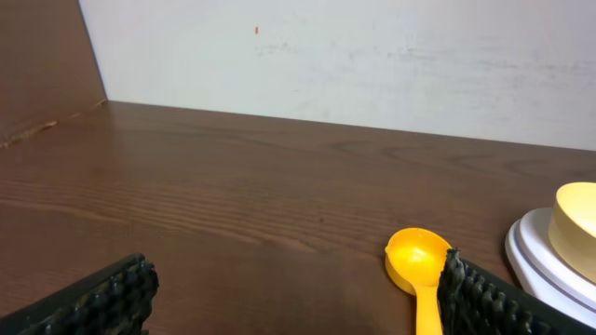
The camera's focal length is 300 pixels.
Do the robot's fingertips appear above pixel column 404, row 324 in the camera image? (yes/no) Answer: Yes.
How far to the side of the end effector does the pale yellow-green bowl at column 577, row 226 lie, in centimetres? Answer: 22.8 cm right.
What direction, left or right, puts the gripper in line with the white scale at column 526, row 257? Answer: Easy: right.
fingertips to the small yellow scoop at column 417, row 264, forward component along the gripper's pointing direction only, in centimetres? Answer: 16.2 cm more.
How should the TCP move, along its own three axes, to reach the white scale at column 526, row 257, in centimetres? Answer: Shift 21.9 cm right, 13.2 cm down and 15.1 cm forward.
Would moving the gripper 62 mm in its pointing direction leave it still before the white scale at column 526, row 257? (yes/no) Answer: yes
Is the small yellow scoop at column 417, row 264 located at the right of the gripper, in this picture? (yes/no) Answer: yes
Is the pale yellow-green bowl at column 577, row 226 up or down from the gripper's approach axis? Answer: It's down.
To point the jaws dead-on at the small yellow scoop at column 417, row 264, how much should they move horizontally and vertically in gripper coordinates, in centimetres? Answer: Shift 12.0 cm right and 15.2 cm down.
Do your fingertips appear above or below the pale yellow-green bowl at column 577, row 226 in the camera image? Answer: In the camera image, the fingertips are below the pale yellow-green bowl at column 577, row 226.
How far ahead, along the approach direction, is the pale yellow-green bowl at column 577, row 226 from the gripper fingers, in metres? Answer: It's 0.129 m.
